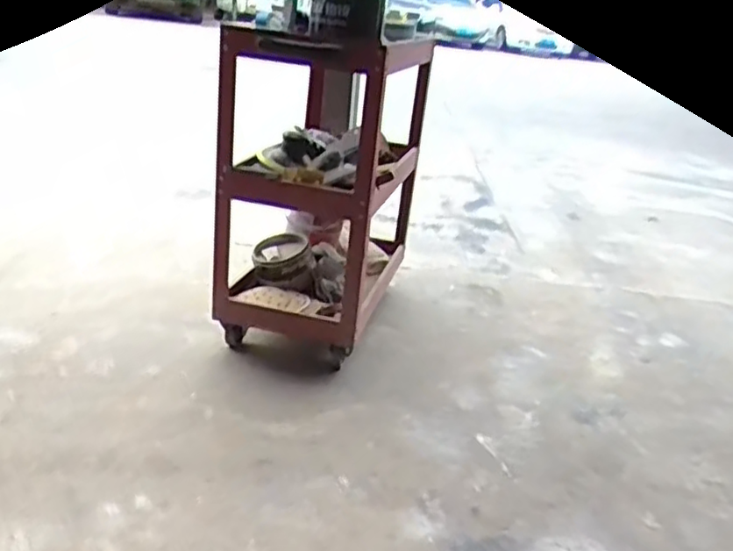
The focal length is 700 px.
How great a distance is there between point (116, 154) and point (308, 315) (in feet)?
3.409

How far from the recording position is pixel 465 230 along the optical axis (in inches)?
93.50

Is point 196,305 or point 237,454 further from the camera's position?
point 196,305

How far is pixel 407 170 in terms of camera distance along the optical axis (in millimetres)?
1792

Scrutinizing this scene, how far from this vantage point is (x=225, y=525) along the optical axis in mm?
1099

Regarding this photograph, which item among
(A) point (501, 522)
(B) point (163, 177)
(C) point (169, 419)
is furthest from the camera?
(B) point (163, 177)

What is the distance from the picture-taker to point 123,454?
3.976ft

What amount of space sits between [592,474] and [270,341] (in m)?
0.720

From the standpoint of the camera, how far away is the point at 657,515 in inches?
48.81

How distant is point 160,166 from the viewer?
2.279 meters

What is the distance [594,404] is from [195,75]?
1547 mm

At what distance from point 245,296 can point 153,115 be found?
897mm

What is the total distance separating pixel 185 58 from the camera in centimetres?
218.7

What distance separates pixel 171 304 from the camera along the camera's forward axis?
1.763 metres

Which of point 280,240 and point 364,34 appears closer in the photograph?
point 364,34

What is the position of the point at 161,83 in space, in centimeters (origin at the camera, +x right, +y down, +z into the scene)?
(-64.6, -60.5, 219.7)

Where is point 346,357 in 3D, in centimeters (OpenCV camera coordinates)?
(-4.5, 18.6, 157.8)

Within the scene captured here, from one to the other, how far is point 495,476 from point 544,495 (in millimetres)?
93

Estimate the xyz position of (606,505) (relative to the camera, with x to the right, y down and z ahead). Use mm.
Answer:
(435, 417, 1262)

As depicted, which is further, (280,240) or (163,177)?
(163,177)

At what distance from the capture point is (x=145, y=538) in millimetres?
1050

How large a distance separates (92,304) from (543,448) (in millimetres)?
1093

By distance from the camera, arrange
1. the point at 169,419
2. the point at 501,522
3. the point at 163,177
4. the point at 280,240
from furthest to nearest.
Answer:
the point at 163,177, the point at 280,240, the point at 169,419, the point at 501,522
